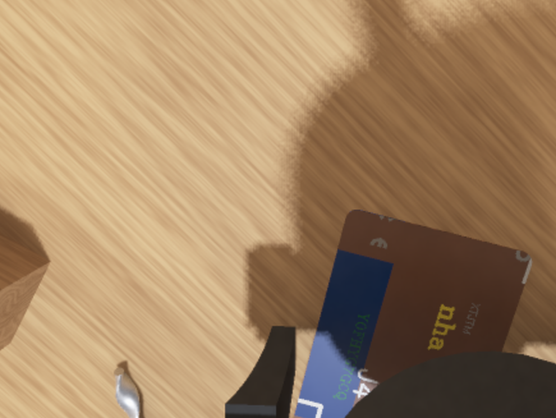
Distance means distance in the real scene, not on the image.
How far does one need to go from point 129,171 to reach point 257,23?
56 mm

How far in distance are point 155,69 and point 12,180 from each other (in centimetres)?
5.6

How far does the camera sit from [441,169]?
0.472 feet

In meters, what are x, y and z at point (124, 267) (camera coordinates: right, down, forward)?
(-0.046, 0.018, 0.165)

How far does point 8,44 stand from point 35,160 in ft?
0.109

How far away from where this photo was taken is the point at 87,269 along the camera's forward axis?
0.548ft

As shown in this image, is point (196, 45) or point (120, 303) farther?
point (120, 303)

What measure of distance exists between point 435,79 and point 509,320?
7.2 centimetres

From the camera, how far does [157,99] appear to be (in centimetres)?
15.2

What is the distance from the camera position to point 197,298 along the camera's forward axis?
0.538ft

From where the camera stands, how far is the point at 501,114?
0.453 ft

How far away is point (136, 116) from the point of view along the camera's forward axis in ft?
0.504

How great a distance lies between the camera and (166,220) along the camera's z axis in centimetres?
16.0

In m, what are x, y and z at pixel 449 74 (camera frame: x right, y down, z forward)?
(0.046, -0.036, 0.138)

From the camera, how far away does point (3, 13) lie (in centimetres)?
15.3
